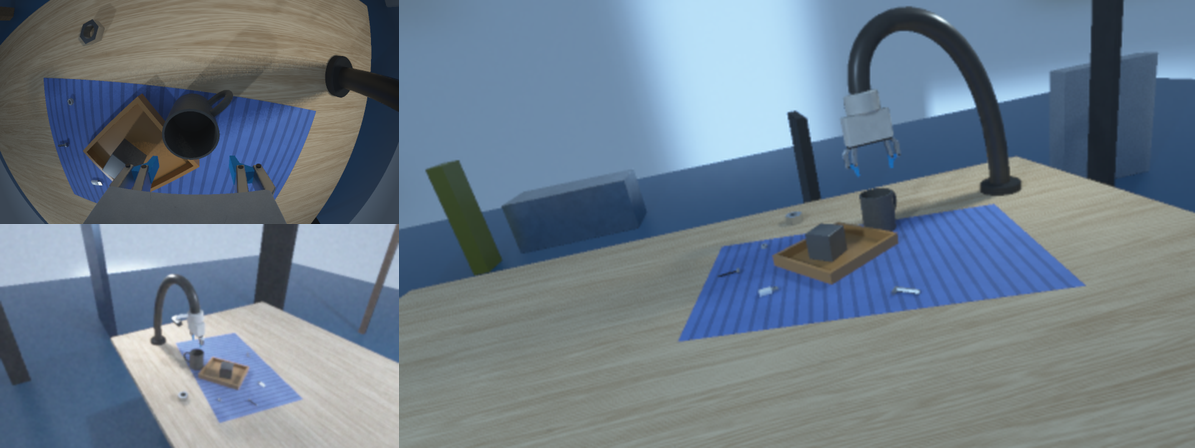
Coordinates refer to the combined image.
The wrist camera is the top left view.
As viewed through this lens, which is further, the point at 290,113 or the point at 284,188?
the point at 284,188

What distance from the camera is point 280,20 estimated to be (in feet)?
0.678

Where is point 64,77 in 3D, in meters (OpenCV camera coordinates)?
(-0.278, -0.071, 0.228)

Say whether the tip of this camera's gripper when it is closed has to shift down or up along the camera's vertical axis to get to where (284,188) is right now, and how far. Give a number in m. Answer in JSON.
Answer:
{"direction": "down", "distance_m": 0.158}

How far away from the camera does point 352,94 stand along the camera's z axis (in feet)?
0.820

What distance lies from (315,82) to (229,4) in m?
0.218

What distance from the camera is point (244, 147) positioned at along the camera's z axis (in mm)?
282

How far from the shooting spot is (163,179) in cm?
29.1

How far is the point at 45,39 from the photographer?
7.69 inches

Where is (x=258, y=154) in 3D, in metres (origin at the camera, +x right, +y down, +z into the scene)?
(0.119, 0.085, 0.289)

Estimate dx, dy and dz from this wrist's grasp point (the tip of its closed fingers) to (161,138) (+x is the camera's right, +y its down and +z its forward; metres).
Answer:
(-0.063, 0.002, 0.131)

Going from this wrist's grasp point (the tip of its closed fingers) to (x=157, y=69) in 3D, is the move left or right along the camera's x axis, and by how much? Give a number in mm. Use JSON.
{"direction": "left", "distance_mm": 62}

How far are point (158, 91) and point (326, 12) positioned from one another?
0.372 metres

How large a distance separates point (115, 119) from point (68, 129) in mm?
163

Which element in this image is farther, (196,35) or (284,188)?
(284,188)

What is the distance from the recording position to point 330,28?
0.669 feet

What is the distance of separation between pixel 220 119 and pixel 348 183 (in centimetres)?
254.6

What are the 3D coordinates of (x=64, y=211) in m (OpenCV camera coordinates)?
(-0.606, 0.446, 0.399)

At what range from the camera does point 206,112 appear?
172 mm

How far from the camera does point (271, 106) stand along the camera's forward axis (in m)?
0.256

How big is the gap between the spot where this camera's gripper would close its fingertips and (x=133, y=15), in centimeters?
23.7

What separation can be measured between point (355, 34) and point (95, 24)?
54.9cm

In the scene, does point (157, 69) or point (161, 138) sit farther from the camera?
point (161, 138)

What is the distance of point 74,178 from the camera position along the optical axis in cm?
31.6

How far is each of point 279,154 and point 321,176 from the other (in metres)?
0.221
